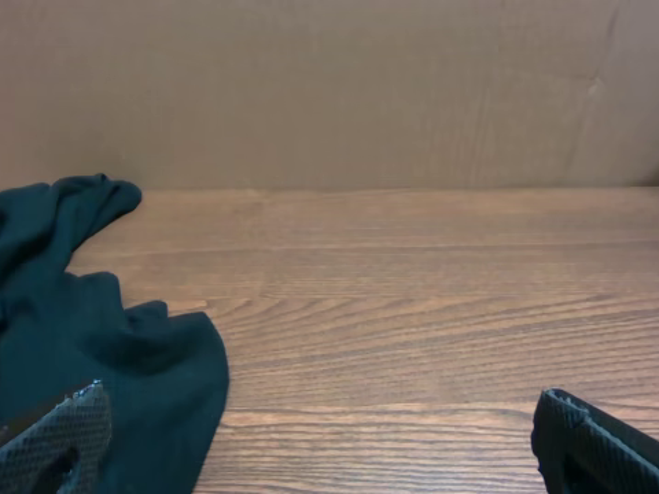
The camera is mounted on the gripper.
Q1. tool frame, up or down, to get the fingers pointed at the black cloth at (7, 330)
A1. down

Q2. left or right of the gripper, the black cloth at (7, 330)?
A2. left

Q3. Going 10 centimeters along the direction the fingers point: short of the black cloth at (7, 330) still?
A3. yes

